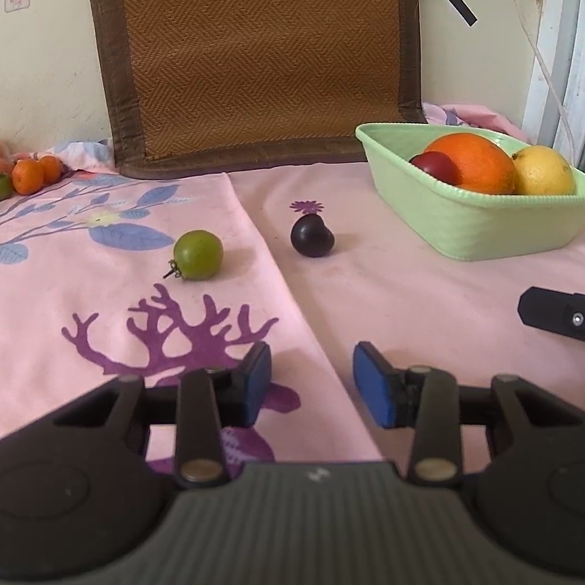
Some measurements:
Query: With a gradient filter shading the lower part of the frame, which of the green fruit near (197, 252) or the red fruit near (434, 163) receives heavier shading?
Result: the green fruit
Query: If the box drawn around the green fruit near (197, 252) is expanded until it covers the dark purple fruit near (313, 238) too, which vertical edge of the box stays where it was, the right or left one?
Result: left
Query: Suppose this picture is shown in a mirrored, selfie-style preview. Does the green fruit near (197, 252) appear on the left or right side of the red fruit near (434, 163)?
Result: right
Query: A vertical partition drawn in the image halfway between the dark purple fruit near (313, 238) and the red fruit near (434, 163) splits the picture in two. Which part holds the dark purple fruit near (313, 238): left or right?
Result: left
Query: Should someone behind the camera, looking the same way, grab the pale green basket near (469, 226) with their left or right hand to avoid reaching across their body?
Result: right
